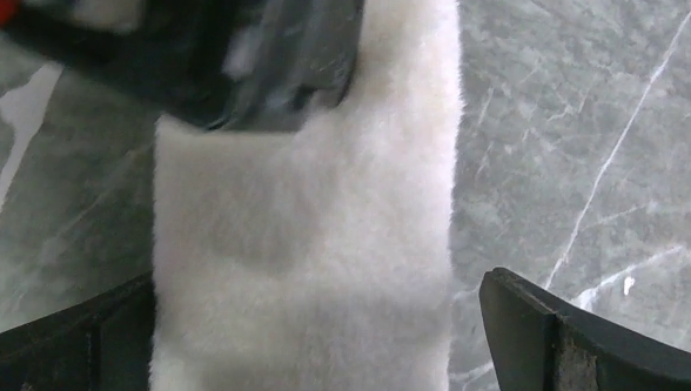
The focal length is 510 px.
### How far would I have to move to get from the point at (329, 113) to the point at (582, 93) in a straight line?
[A] 0.110 meters [B] 0.318 meters [C] 0.223 meters [D] 0.157 meters
D

### How far does the point at (582, 93) lie from the point of view of this shot?
[A] 0.138 meters [B] 0.232 meters [C] 0.390 meters [D] 0.657 meters
B

### Looking at this photo, is the point at (329, 113) farther from the camera than the point at (663, 385)?
[A] Yes [B] No
A

### What depth would a depth sensor at the camera report for the point at (227, 238)?
[A] 0.122 meters [B] 0.026 meters [C] 0.057 meters
A

### how far away is the point at (416, 274) from the camera in this shot
[A] 0.065 meters [B] 0.132 meters
B

### What's the range from the camera to the point at (129, 334)?
[A] 0.032 meters [B] 0.219 meters [C] 0.060 meters [D] 0.115 meters
D

### Report the depth value at the point at (409, 169).
[A] 0.061 meters [B] 0.279 meters [C] 0.131 meters [D] 0.029 meters
C

